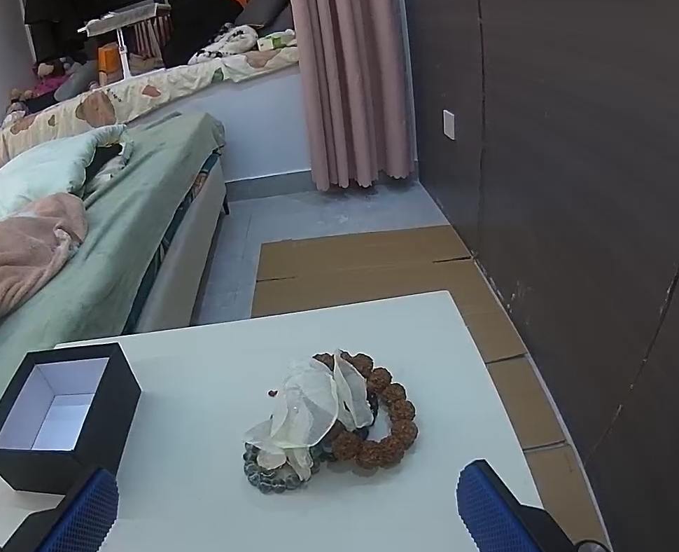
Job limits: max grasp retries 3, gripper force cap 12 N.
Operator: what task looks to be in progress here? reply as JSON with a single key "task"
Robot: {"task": "probably putting the bracelets and hair tie from the table into the open box"}
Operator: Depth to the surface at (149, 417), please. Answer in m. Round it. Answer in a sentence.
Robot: It's 0.33 metres away.
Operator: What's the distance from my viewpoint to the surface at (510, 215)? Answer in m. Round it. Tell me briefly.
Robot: 1.02 metres or so.
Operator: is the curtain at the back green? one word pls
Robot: No
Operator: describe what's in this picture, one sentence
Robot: A gripper's two blue-padded fingers reach over a white table holding beaded bracelets, a pale sheer fabric piece and an open black box, with a bed, a pink curtain and a dark wall behind.
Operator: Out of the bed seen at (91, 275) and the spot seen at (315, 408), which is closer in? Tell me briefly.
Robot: Closer: the spot seen at (315, 408)
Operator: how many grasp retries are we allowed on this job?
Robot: Up to 3 grasp retries are allowed.
